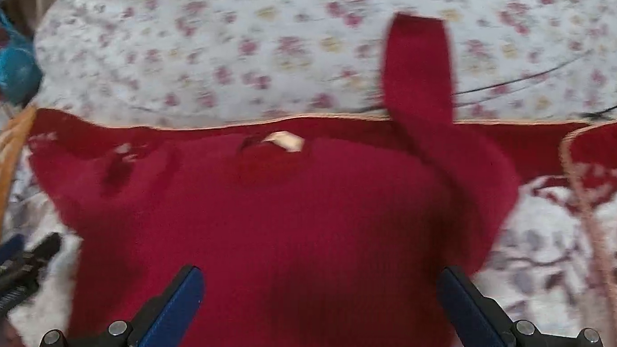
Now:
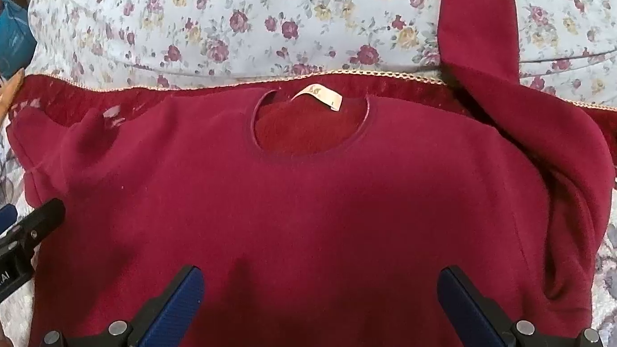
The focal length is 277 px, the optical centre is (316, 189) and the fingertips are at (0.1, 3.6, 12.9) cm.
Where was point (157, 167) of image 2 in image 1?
[163, 197]
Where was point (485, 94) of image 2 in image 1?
[417, 133]
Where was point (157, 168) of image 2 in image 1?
[164, 197]
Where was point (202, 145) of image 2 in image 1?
[198, 179]
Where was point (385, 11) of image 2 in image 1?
[337, 64]
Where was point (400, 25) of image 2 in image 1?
[350, 74]
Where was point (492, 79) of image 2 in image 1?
[423, 120]
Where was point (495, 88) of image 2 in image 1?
[424, 128]
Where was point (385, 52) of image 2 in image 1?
[337, 97]
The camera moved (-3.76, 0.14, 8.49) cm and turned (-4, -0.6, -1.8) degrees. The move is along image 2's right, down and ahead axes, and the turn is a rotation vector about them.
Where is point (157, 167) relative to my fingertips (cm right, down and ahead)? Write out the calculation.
Match in image 1: (163, 197)
Lens distortion: too large to triangulate
Depth ≈ 19.8 cm
Right of the camera ≈ -12.9 cm
Down from the camera ≈ -1.8 cm
Offset = (right, down, depth) − fingertips = (-12.9, -1.8, 19.8) − (0.1, 3.6, 12.9) = (-13.0, -5.4, 6.9) cm
If I closed now, would that point be between the fingertips? no
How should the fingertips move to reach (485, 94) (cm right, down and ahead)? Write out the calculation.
Match in image 1: (417, 133)
Lens distortion: too large to triangulate
Depth ≈ 20.4 cm
Right of the camera ≈ 15.1 cm
Down from the camera ≈ -8.5 cm
Offset = (right, down, depth) − fingertips = (15.1, -8.5, 20.4) − (0.1, 3.6, 12.9) = (15.0, -12.1, 7.5) cm
If I closed now, would that point be between the fingertips? no
